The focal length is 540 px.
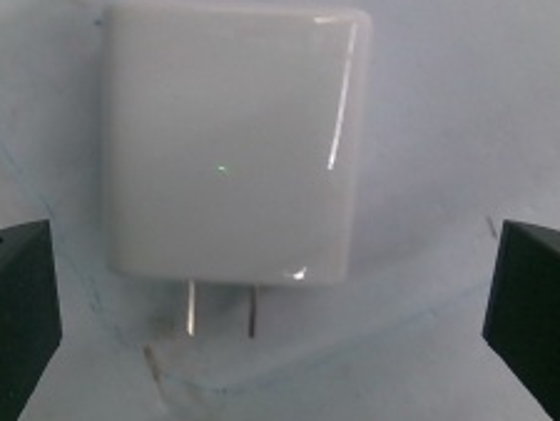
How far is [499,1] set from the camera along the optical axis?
0.119m

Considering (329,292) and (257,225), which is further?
(329,292)

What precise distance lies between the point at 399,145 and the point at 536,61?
3.3cm

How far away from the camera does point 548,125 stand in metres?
0.124

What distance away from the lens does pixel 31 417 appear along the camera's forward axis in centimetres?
12.8

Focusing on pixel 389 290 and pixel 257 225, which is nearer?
pixel 257 225

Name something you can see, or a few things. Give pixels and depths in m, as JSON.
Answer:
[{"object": "white wall charger", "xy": [232, 140], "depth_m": 0.093}]

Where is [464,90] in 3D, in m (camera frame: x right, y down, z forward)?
(0.039, -0.025, 0.121)

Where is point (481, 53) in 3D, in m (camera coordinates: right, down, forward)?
(0.042, -0.033, 0.121)

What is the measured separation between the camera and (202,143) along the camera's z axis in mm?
93

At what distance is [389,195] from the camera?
0.124 m

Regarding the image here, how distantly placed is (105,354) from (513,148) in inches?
4.13

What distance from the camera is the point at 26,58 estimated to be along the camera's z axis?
0.112m

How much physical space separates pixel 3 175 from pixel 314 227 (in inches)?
2.83

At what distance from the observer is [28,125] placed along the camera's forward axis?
0.377 feet

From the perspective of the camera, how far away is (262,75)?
91 millimetres

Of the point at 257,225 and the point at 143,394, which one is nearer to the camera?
the point at 257,225

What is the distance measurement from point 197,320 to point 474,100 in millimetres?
78
